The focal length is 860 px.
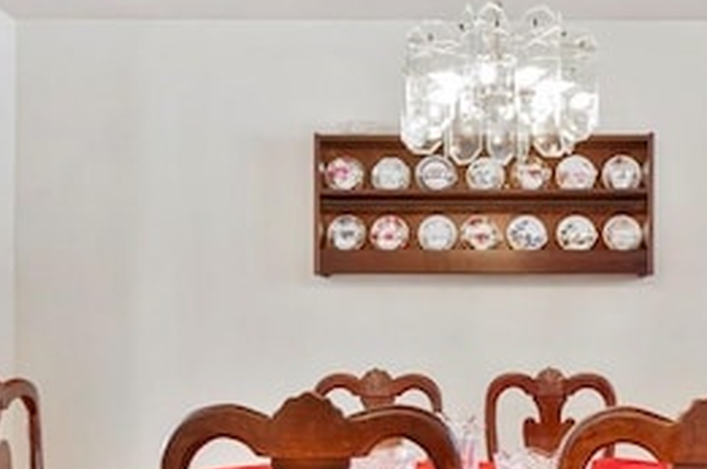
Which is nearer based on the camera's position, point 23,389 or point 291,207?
point 23,389

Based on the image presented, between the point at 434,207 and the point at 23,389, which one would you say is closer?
the point at 23,389

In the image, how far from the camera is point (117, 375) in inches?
138

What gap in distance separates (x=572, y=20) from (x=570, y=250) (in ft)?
2.96

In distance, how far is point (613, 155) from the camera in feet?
10.8

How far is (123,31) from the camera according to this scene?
145 inches

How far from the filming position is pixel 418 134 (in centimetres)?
219

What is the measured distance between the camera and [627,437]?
114cm

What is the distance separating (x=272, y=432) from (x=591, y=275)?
2.27 m

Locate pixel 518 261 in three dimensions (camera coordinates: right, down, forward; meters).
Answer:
(0.63, 0.11, 3.23)

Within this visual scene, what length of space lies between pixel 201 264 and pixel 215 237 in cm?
12

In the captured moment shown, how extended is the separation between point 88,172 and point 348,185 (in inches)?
41.6

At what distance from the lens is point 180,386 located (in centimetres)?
347

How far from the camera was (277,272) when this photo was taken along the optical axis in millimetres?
3479

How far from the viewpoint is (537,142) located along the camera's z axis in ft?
7.06

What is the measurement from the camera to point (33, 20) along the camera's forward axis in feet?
12.2

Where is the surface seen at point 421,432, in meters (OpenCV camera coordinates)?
(0.10, 0.28, 1.19)

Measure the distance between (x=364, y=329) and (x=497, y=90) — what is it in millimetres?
1529

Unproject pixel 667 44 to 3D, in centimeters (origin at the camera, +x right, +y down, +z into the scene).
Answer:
(125, -74, 338)

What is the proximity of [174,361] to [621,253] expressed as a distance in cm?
180
